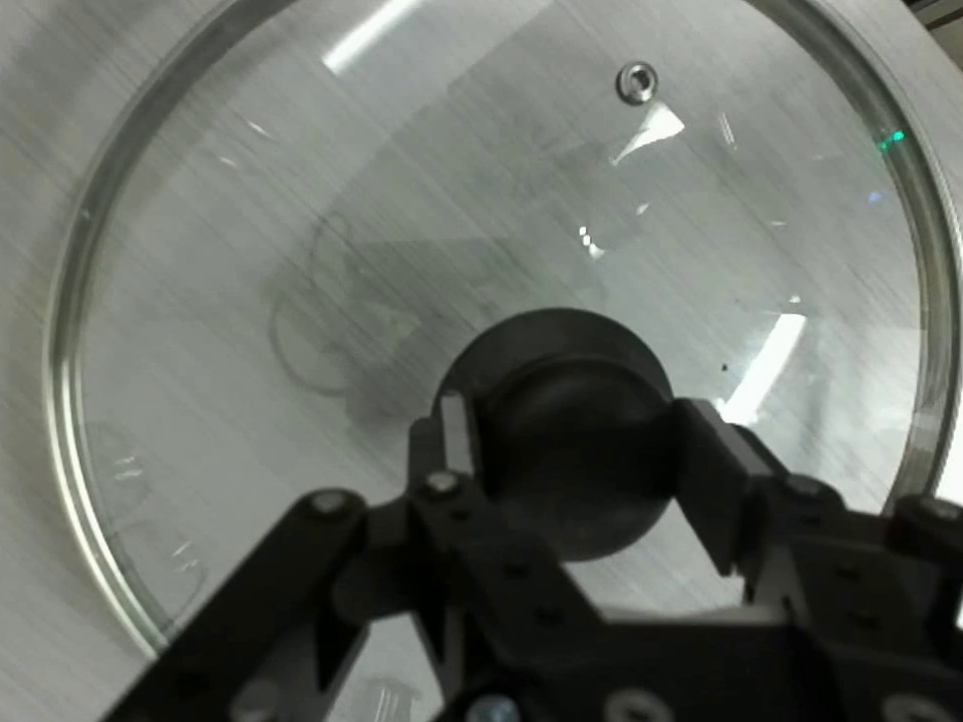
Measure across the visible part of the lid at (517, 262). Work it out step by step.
Actual span ≈ 24.1 cm
Edges: (47, 353), (941, 181)
Apparent span = √((941 − 47)² + (353 − 181)²) = 910 px
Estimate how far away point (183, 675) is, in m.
0.085
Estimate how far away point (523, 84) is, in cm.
22.3
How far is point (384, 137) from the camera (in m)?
0.218
